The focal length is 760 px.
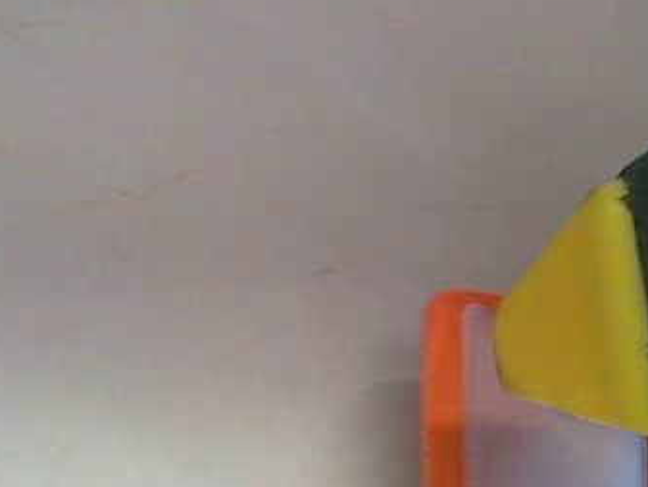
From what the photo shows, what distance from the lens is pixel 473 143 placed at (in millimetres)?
208

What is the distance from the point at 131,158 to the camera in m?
0.192

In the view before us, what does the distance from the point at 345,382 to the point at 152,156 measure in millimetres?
72

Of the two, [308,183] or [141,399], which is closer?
[141,399]

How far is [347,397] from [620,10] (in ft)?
0.485

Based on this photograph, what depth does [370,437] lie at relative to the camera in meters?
0.178

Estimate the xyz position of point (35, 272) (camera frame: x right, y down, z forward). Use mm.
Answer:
(-65, 7, 180)

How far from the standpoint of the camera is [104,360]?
0.577ft

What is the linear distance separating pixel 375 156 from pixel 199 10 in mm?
60

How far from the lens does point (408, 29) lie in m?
0.216

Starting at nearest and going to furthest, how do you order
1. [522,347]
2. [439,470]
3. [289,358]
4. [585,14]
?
1. [522,347]
2. [439,470]
3. [289,358]
4. [585,14]

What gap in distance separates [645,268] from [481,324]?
74mm

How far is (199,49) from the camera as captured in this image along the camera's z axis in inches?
8.05

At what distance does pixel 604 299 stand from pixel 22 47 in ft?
0.520

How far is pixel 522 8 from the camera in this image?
0.225 meters

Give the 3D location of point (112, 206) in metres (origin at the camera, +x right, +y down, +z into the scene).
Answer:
(-0.049, -0.008, 0.188)

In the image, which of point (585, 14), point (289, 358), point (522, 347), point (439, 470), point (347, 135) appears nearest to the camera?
point (522, 347)

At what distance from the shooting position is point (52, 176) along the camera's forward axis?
18.8 cm

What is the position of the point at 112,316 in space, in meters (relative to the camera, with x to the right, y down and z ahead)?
(-0.048, 0.017, 0.179)

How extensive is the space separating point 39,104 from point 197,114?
36 millimetres

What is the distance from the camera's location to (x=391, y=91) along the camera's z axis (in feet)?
0.685

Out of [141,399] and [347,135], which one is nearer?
[141,399]

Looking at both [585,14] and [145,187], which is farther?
[585,14]
